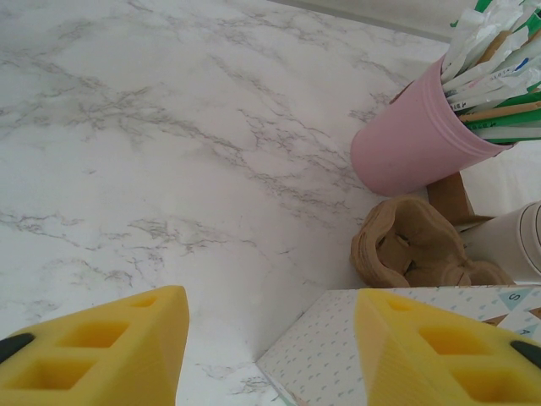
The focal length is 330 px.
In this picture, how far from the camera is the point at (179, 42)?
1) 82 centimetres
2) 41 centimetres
2
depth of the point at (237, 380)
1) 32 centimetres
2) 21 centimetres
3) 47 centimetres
1
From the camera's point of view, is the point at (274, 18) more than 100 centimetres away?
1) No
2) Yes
1
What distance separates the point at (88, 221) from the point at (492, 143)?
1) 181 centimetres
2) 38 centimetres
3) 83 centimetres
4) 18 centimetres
2
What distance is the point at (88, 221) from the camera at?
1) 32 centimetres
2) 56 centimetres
1
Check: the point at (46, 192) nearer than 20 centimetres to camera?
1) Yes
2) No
2
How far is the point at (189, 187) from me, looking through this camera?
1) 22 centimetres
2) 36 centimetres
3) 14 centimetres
2
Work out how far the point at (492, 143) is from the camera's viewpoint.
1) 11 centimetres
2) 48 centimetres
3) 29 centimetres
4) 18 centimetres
3
